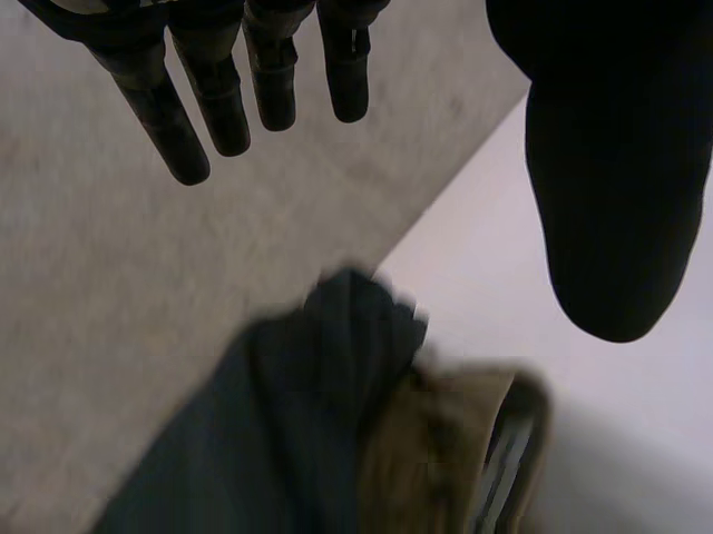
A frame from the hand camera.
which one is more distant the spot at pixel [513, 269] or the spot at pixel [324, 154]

spot at pixel [324, 154]

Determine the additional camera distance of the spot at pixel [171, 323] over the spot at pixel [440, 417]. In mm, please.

304

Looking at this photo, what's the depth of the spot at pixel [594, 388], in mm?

210

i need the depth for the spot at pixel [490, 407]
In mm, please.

202

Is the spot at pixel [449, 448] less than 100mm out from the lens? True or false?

False

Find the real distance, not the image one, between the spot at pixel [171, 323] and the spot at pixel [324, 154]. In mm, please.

293

